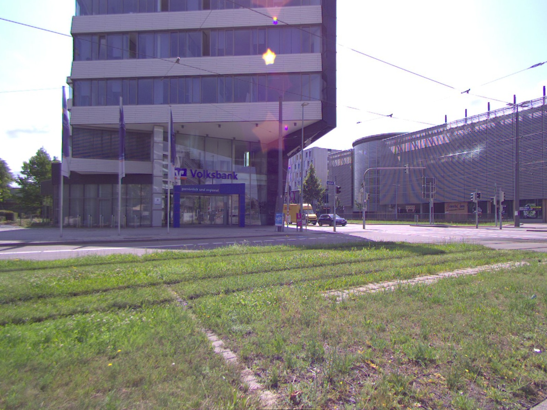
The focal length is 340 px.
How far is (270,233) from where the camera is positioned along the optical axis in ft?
64.6

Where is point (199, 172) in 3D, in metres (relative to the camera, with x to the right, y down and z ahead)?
(-6.98, -2.95, 32.34)

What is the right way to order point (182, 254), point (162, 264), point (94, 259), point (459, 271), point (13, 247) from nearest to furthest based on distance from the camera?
1. point (459, 271)
2. point (162, 264)
3. point (94, 259)
4. point (182, 254)
5. point (13, 247)

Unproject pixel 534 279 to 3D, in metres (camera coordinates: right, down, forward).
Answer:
(5.26, 1.45, 6.49)

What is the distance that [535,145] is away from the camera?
70.3 metres

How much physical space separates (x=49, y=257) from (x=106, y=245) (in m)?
3.27

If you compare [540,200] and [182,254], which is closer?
[182,254]

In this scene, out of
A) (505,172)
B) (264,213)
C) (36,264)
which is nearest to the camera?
(36,264)

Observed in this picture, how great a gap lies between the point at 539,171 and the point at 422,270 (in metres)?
72.7

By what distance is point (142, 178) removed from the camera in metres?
30.8

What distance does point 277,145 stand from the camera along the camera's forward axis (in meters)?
23.0

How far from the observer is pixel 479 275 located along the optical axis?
22.5 ft

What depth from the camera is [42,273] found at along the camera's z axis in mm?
7575

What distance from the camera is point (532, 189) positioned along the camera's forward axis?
62720 millimetres

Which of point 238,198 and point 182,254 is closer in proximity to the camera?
point 182,254

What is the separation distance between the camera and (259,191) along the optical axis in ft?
122

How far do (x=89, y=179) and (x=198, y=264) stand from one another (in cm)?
2763

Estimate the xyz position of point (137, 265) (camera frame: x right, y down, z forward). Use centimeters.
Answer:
(-302, 131, 770)

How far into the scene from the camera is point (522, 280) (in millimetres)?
6462

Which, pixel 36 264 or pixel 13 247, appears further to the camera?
pixel 13 247

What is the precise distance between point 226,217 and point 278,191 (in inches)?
636

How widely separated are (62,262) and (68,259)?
12.9 inches

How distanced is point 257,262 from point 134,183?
26526mm
